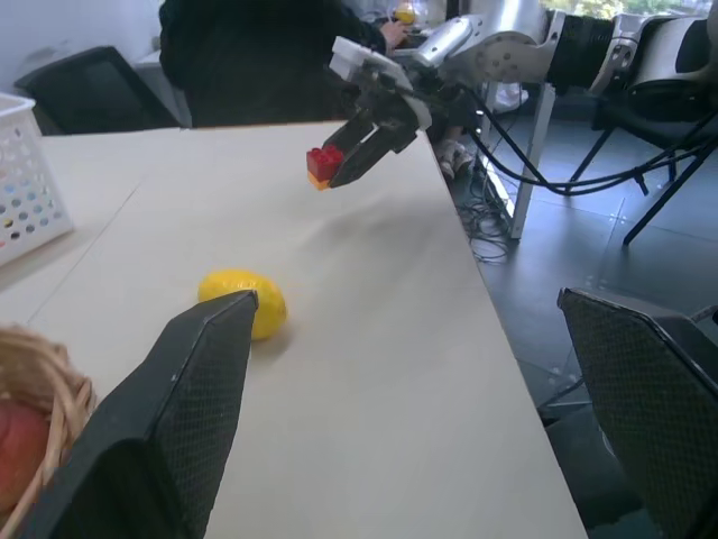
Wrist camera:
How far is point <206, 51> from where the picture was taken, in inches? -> Point <206, 51> sits about 35.4 in away.
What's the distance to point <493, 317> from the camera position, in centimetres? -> Point <493, 317> sits about 36.5 cm away.
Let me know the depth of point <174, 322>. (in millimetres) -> 77 mm, roughly.
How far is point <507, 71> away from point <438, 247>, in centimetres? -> 17.0 cm or so.
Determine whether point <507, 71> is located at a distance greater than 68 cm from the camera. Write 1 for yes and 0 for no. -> 0
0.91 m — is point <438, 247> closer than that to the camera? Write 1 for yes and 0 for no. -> 1
